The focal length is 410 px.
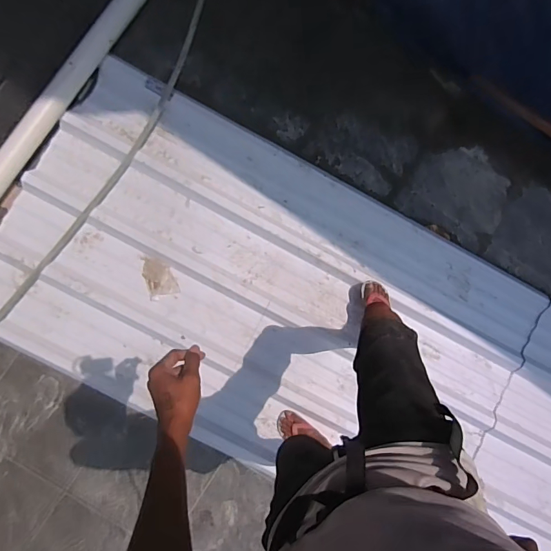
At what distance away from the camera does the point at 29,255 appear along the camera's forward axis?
144.5cm

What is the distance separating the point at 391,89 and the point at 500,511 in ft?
5.170

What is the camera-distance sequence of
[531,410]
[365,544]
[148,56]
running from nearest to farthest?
1. [365,544]
2. [531,410]
3. [148,56]

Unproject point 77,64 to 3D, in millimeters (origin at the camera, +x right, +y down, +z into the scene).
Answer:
(-628, -668, 1474)

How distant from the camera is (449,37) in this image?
1.381m

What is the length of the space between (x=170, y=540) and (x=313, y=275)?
3.525 feet

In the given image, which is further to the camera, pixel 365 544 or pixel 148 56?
pixel 148 56

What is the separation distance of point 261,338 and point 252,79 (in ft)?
3.070

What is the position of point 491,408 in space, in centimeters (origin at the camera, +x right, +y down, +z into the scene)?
(78.6, 48.6, 136.7)

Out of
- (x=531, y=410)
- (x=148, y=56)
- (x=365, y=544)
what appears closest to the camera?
(x=365, y=544)

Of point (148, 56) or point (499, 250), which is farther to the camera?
point (148, 56)

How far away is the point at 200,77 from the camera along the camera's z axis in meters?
1.505

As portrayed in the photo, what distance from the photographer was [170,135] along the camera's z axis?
5.011 ft

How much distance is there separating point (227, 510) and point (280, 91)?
1.502 m

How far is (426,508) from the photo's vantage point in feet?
1.174

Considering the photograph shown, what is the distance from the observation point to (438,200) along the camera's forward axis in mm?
1475

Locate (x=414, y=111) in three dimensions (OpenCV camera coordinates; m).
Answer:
(0.516, -0.586, 1.513)

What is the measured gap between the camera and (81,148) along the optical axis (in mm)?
1521

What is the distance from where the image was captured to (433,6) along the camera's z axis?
1.333 m

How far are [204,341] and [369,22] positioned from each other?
1.231 meters

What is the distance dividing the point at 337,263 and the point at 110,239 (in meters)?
0.779

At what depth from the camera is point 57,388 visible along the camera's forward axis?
1399 mm

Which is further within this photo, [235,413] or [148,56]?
[148,56]
